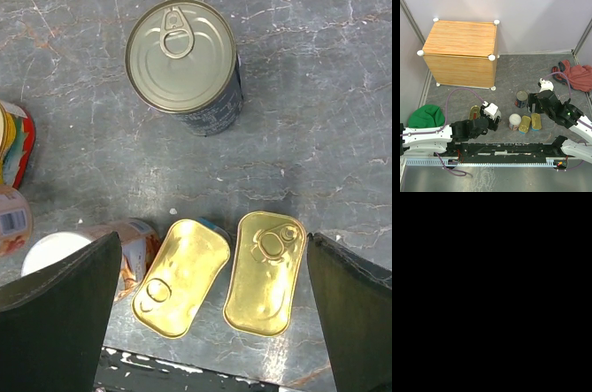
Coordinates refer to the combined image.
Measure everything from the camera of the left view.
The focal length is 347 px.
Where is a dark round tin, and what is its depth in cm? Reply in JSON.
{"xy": [183, 63], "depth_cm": 22.6}
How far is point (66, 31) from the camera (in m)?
0.344
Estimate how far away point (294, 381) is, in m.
0.330
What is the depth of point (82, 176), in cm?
34.9
